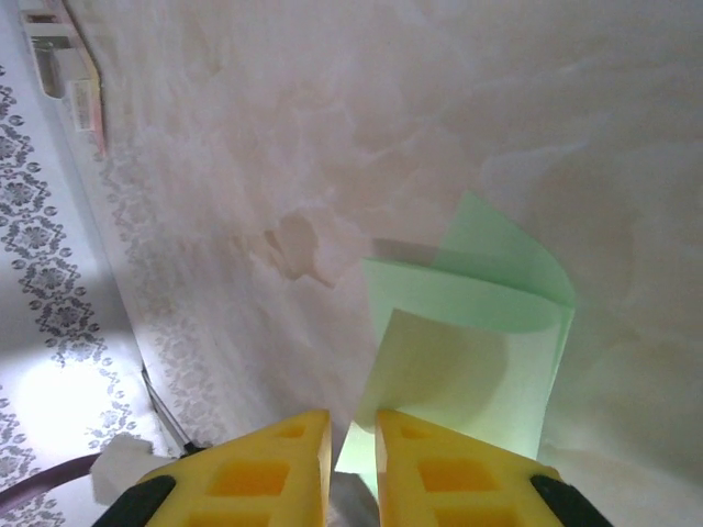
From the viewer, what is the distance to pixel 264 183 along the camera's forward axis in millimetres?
166

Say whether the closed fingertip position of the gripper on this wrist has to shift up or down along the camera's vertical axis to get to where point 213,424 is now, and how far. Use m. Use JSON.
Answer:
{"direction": "down", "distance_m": 0.105}

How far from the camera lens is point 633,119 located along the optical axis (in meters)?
0.07

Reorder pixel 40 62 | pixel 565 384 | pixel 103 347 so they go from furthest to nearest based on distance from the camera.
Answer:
1. pixel 103 347
2. pixel 40 62
3. pixel 565 384

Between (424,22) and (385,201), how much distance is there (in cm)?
4.3

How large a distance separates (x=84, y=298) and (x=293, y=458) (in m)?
0.67

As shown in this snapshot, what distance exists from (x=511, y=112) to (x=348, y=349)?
0.331 feet

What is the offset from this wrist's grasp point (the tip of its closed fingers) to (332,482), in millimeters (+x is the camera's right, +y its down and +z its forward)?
(-10, 69, 116)

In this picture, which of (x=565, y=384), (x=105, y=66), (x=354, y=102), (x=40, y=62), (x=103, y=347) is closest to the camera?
(x=565, y=384)

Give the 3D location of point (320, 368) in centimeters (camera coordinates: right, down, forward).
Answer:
(-1.3, 4.1, 17.9)

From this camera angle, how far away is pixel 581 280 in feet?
0.26

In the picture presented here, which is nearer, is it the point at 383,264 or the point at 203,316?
the point at 383,264

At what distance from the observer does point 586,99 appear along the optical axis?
7.0 cm

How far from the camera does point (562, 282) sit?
83 millimetres

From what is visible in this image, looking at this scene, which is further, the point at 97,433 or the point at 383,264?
the point at 97,433

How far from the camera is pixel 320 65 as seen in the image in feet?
0.39

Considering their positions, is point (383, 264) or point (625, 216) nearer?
point (625, 216)

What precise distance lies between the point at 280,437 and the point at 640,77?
0.08 meters

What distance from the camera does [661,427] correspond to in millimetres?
77

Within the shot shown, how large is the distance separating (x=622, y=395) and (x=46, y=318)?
0.71 meters

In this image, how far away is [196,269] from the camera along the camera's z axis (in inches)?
10.81

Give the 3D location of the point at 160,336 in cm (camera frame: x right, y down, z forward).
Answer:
(-20.3, 7.3, 45.7)

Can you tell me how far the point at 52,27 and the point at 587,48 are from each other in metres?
0.39

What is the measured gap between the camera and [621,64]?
0.212ft

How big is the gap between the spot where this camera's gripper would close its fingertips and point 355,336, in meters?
0.06

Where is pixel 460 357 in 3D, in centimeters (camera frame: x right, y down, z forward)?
(2.4, 2.0, 9.5)

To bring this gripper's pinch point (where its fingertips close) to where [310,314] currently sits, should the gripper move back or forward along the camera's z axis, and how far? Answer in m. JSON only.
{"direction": "forward", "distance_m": 0.078}
